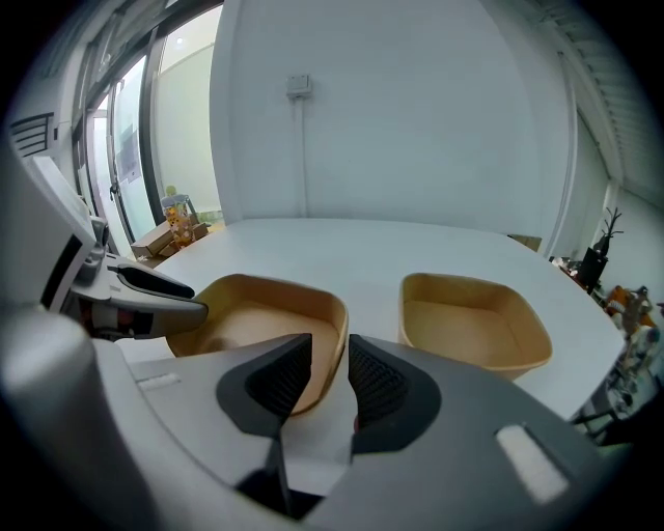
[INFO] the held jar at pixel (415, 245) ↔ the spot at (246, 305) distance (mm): not in view
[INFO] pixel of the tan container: (250, 312)
